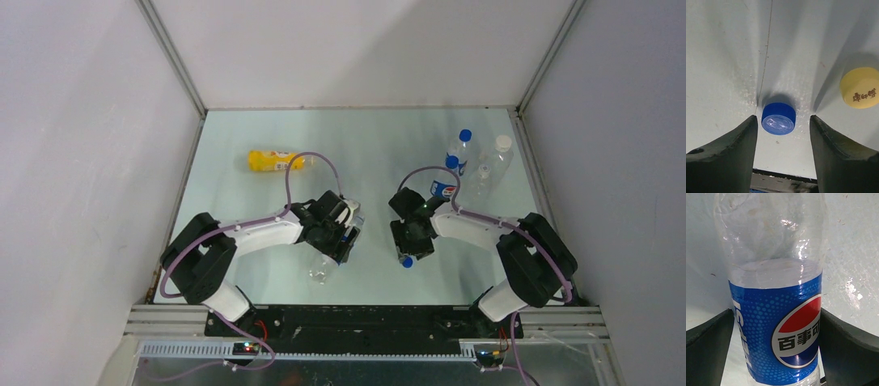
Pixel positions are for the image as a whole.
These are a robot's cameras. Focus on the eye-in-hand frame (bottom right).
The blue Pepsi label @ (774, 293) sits 5.6 centimeters from the gripper's fingertips.
